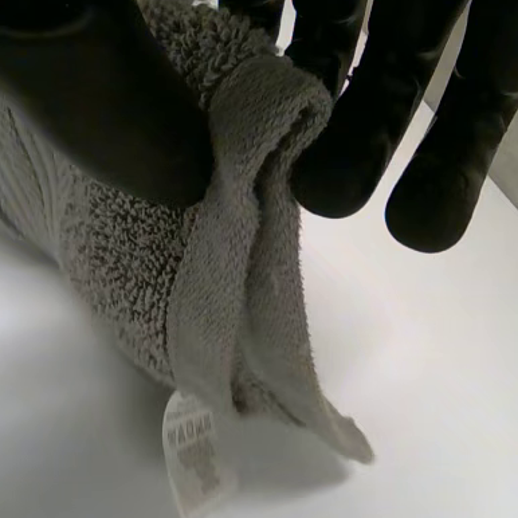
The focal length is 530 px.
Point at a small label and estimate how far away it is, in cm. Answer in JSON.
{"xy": [193, 456], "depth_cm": 20.1}
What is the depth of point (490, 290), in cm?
43.0
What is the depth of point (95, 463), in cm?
18.1
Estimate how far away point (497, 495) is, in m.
0.28
